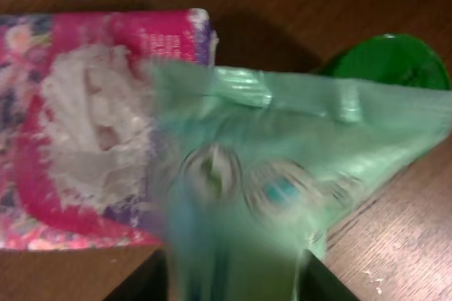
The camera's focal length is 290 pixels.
Input: What's the horizontal offset of the teal packet from the tool tip in this view, in millimeters? Digits only. Use signs: + is right.
Output: +26
Input: How far is the teal packet from the tool's pointing line, up or down, in the wrist camera image, in millimeters? Digits only. Use signs: + is down.
Output: -26
